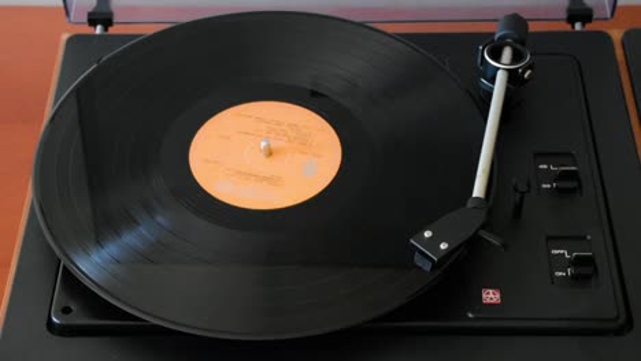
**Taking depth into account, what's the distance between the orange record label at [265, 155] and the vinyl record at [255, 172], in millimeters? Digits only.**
16

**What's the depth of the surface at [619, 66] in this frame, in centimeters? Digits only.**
101.6

